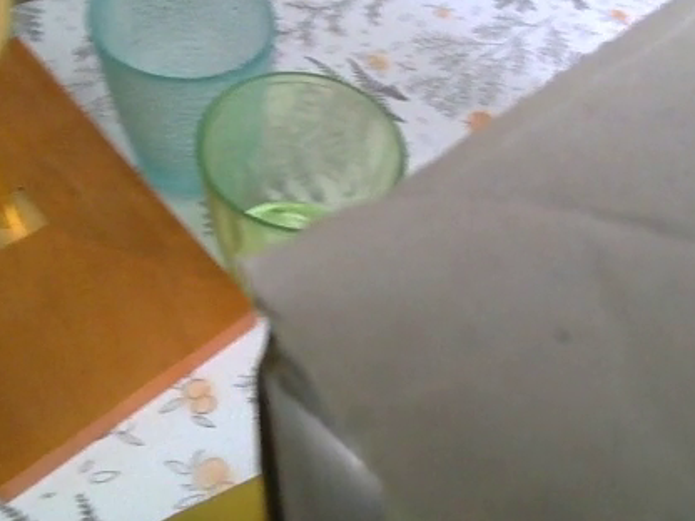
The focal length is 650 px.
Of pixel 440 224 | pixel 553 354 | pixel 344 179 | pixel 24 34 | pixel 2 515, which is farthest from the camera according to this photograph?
pixel 24 34

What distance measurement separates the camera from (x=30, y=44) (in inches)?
15.22

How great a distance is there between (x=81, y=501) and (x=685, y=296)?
23.7cm

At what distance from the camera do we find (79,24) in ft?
1.31

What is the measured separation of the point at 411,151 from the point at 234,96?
0.482 ft

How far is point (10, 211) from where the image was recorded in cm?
30.3

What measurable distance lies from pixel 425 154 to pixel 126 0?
182 millimetres

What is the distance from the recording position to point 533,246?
0.16 metres

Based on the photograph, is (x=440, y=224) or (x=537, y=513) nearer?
(x=537, y=513)

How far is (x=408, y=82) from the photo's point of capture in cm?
41.7

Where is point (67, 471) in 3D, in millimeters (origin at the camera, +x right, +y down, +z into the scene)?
(-111, 84, 274)

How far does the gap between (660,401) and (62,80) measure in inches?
14.00

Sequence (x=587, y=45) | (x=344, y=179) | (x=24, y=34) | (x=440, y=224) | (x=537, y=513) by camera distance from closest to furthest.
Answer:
(x=537, y=513) → (x=440, y=224) → (x=344, y=179) → (x=24, y=34) → (x=587, y=45)

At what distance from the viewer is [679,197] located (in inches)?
6.09

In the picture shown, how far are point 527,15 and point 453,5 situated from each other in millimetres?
59

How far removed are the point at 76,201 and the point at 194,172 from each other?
56 mm

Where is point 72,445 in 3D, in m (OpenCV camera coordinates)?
(-0.107, 0.072, 0.269)

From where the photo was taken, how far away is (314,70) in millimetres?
409

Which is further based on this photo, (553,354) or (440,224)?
(440,224)

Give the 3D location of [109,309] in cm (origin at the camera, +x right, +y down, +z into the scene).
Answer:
(-10.2, 2.1, 29.2)

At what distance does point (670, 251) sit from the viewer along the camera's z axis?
0.493 ft

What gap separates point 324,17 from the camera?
437mm
